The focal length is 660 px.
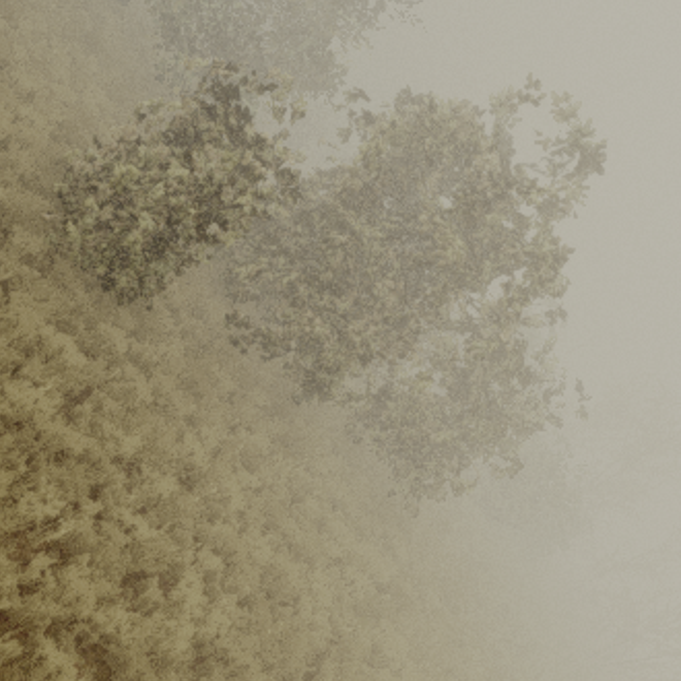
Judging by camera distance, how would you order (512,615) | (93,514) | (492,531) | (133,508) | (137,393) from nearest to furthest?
1. (93,514)
2. (133,508)
3. (137,393)
4. (512,615)
5. (492,531)

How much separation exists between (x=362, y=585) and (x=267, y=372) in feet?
16.5

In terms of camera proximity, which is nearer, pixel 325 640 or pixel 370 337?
pixel 325 640

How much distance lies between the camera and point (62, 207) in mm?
10314

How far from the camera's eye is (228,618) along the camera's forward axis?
26.6ft

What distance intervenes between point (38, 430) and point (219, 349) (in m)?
6.65

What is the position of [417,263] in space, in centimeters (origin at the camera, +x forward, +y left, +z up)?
(1245, -140, 133)

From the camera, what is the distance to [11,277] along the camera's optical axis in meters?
8.91

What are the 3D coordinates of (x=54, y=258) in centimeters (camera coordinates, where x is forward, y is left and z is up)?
(935, 401, 108)

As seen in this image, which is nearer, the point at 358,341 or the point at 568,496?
the point at 358,341

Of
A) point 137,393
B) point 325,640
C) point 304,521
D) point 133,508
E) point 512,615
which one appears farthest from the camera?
point 512,615

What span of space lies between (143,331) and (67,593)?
552 cm

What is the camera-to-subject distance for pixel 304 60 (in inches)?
830

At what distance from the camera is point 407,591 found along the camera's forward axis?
45.6 feet

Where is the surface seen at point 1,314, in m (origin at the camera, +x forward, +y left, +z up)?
(7.54, 3.89, 0.25)

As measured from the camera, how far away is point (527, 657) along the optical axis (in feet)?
66.0

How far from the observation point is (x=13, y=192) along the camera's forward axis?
9.59m

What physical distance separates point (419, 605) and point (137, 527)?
9.04 m

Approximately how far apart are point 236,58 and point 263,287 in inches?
289

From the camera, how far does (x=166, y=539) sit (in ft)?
27.2

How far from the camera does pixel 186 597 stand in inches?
292

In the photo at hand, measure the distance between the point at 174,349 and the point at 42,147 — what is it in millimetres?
3962

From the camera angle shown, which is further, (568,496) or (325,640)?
(568,496)
